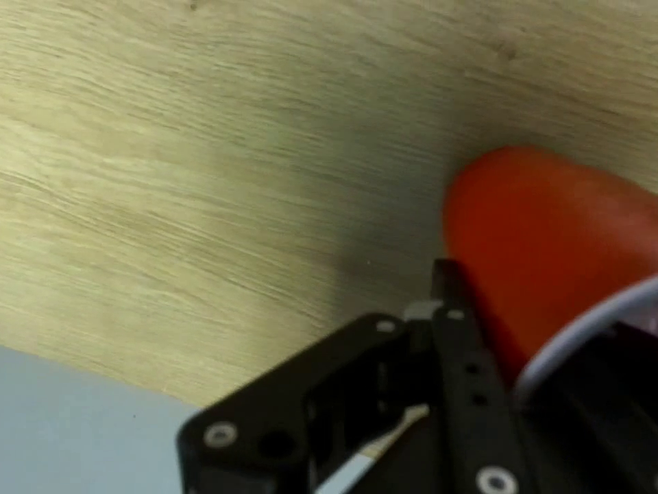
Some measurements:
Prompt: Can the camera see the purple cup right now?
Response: no

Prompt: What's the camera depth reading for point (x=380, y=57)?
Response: 0.201 m

